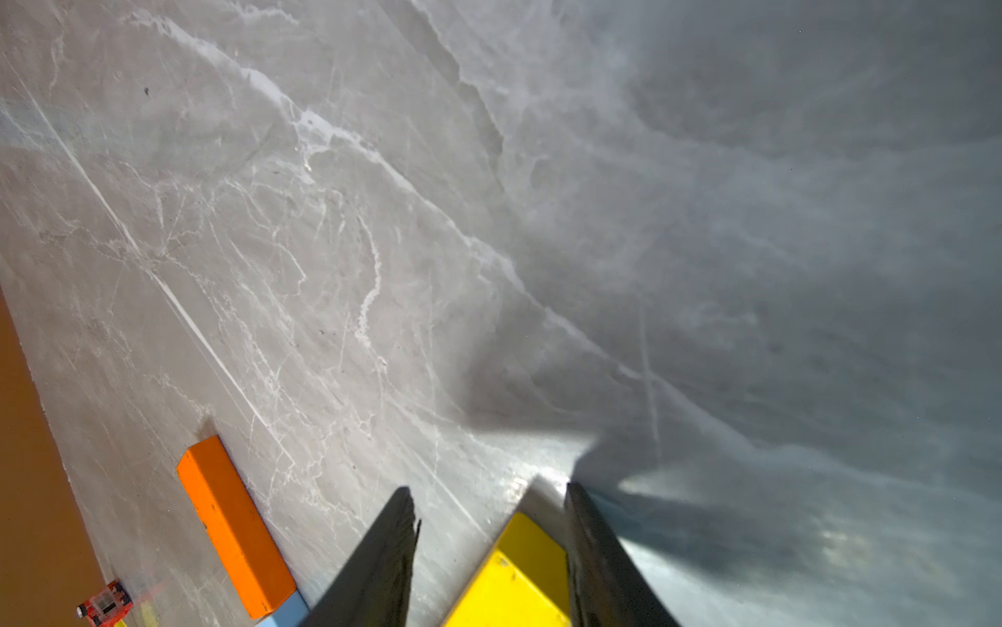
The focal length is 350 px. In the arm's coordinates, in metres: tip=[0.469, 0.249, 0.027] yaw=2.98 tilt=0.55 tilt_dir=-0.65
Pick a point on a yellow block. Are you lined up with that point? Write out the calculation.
Yellow block: pixel (516, 591)
Spot straight below the gripper: (511, 479)
Gap right in the picture ≈ 0.009 m
Gap up in the picture ≈ -0.020 m
Picture right, in the arm's axes = (cos(yaw), sin(yaw)) = (cos(2.98), sin(2.98)) = (-0.987, 0.161)
Picture up, in the arm's axes = (-sin(yaw), cos(yaw)) = (-0.161, -0.987)
Move = gap right * picture right + gap up * picture up = 0.009 * (-0.987, 0.161) + (-0.020) * (-0.161, -0.987) = (-0.006, 0.021) m
Target = tip + move = (0.469, 0.249) + (-0.006, 0.021) = (0.463, 0.270) m
Length of the move = sqrt((-0.006)^2 + 0.021^2) = 0.022 m
Lined up (within 0.02 m)? 0.022 >= 0.02, so no
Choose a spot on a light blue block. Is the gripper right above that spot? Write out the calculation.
Light blue block: pixel (294, 606)
Spot straight below the gripper: (511, 479)
Gap right in the picture ≈ -0.118 m
Gap up in the picture ≈ -0.109 m
Picture right, in the arm's axes = (cos(yaw), sin(yaw)) = (cos(2.98), sin(2.98)) = (-0.987, 0.161)
Picture up, in the arm's axes = (-sin(yaw), cos(yaw)) = (-0.161, -0.987)
Move = gap right * picture right + gap up * picture up = -0.118 * (-0.987, 0.161) + (-0.109) * (-0.161, -0.987) = (0.134, 0.089) m
Target = tip + move = (0.469, 0.249) + (0.134, 0.089) = (0.603, 0.338) m
Length of the move = sqrt(0.134^2 + 0.089^2) = 0.161 m
Lined up (within 0.02 m)? 0.161 >= 0.02, so no
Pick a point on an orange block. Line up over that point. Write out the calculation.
Orange block: pixel (224, 506)
Spot straight below the gripper: (511, 479)
Gap right in the picture ≈ -0.156 m
Gap up in the picture ≈ -0.064 m
Picture right, in the arm's axes = (cos(yaw), sin(yaw)) = (cos(2.98), sin(2.98)) = (-0.987, 0.161)
Picture up, in the arm's axes = (-sin(yaw), cos(yaw)) = (-0.161, -0.987)
Move = gap right * picture right + gap up * picture up = -0.156 * (-0.987, 0.161) + (-0.064) * (-0.161, -0.987) = (0.164, 0.038) m
Target = tip + move = (0.469, 0.249) + (0.164, 0.038) = (0.633, 0.287) m
Length of the move = sqrt(0.164^2 + 0.038^2) = 0.168 m
Already lined up (within 0.02 m)? 0.168 >= 0.02, so no
